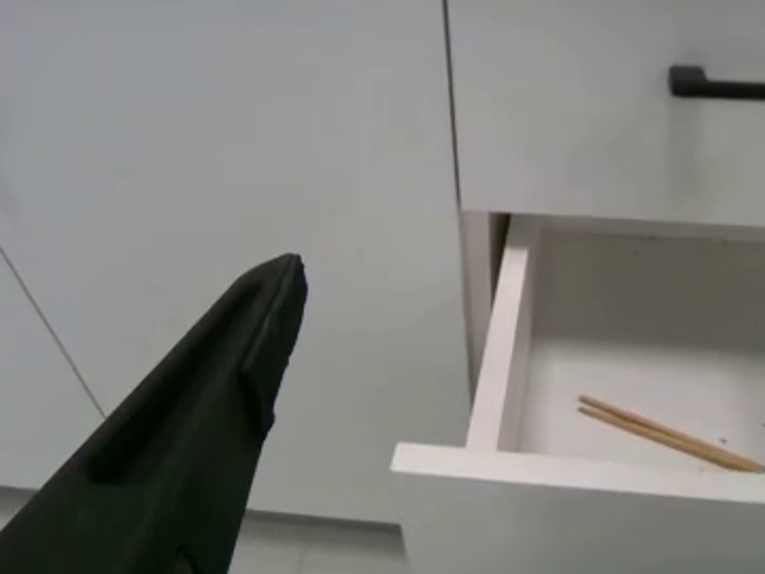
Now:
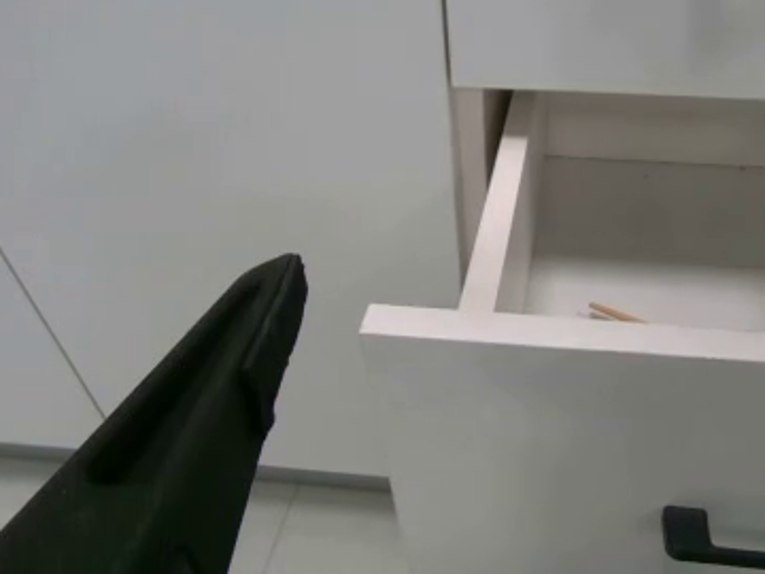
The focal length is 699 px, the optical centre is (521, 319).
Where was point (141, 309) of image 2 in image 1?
hidden
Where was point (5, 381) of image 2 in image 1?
[46, 440]
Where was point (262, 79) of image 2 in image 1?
[295, 203]
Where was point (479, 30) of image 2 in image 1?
[486, 169]
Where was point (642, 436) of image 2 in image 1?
[624, 548]
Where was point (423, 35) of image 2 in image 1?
[438, 172]
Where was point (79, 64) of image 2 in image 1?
[133, 187]
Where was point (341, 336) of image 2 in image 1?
[358, 410]
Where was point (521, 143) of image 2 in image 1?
[523, 258]
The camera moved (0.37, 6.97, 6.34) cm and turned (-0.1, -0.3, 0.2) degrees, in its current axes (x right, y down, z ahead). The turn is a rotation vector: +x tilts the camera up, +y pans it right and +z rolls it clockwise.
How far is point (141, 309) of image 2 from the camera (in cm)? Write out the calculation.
Match in image 1: hidden, so can't triangulate
Depth ≈ 59.6 cm
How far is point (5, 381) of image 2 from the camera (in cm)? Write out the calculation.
Match in image 1: (46, 440)
Lens distortion: small
Without the rotation = (46, 440) rotated by (0.1, 0.3, -0.2) degrees = (52, 440)
Disparity in y = 440 - 381 = 59 px
Pixels from centre = 440 - 319 = 121 px
Depth = (focal length × move down - pixels from centre × move ahead) / disparity = (699 × 6.97 - 121 × 6.34) / 59 = (4872.03 - 767.14) / 59 = 4104.89 / 59 = 69.6 cm
